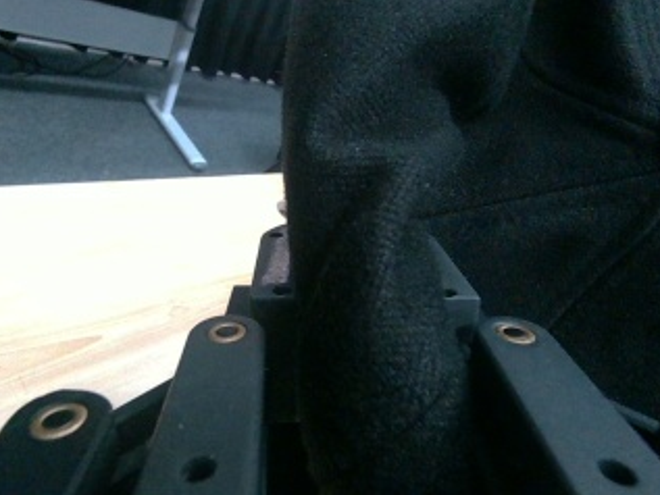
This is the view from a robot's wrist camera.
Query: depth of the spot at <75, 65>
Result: 181.2 cm
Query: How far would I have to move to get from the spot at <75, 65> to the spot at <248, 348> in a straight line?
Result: 217.6 cm
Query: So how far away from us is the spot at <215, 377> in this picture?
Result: 6.4 cm
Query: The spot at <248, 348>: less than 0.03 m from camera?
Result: no
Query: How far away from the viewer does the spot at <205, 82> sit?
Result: 228.5 cm
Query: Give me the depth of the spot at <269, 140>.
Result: 209.3 cm
